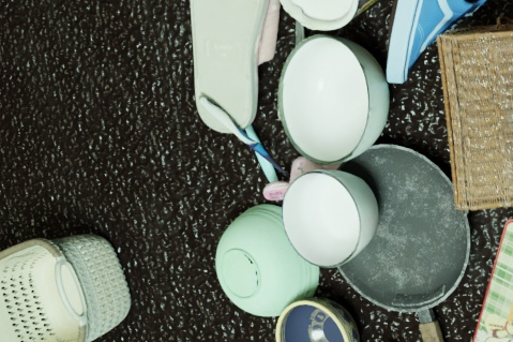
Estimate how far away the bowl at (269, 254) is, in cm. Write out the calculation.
Opposite edges: (233, 220), (287, 305)
True size across the line of sight: about 13.1 cm
Apparent size = sqrt((287 - 233)^2 + (305 - 220)^2) = 101 px
Focal length: about 980 px
Distance from the camera = focal length * true size / apparent size = 980 * 13.1 / 101 = 127.1 cm
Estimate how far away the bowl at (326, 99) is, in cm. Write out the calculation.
Opposite edges: (331, 35), (331, 164)
True size across the line of sight: about 15.2 cm
Apparent size = 164 - 35 = 129 px
Distance from the camera = focal length * true size / apparent size = 980 * 15.2 / 129 = 115.5 cm
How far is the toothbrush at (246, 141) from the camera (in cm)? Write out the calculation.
Opposite edges: (201, 95), (277, 181)
True size across the line of sight: about 14.7 cm
Apparent size = sqrt((277 - 201)^2 + (181 - 95)^2) = 115 px
Distance from the camera = focal length * true size / apparent size = 980 * 14.7 / 115 = 125.3 cm
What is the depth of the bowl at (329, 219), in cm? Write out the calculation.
Opposite edges: (282, 215), (378, 215)
True size across the line of sight: about 11.4 cm
Apparent size = 378 - 282 = 96 px
Distance from the camera = focal length * true size / apparent size = 980 * 11.4 / 96 = 116.4 cm
